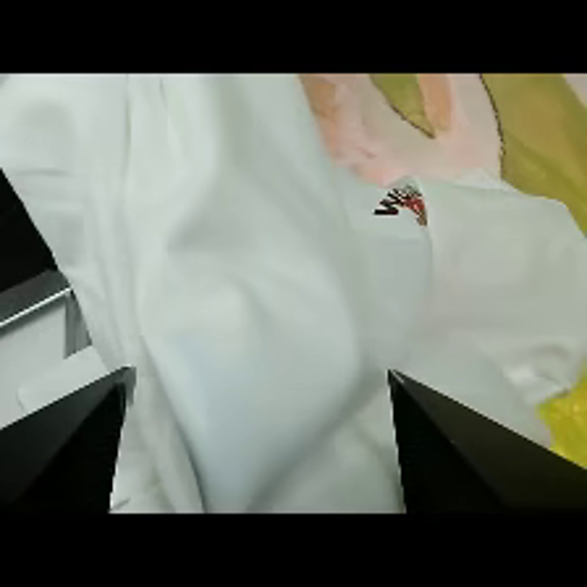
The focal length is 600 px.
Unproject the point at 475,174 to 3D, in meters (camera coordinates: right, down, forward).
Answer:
(0.162, -0.111, 0.441)

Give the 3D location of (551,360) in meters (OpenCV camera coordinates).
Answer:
(0.174, 0.020, 0.353)

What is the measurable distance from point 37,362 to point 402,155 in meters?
0.386

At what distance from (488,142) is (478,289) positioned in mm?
162

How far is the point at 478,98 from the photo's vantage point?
49.9cm

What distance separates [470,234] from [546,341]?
8.4cm

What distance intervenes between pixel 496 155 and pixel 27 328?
0.468m

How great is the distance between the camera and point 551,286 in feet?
1.226

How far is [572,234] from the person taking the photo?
389mm

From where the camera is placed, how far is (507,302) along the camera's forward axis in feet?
1.214

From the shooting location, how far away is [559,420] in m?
0.337

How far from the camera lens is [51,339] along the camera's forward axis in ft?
1.943

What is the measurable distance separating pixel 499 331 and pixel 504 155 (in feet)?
0.554

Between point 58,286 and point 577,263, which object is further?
point 58,286

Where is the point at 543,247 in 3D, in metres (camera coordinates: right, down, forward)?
(0.186, -0.051, 0.388)

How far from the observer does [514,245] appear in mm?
392

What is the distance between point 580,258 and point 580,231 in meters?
0.022

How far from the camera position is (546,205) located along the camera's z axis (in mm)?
403

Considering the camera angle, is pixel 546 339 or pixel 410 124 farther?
pixel 410 124

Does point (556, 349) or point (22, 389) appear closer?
point (556, 349)

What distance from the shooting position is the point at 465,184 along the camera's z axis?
16.90 inches
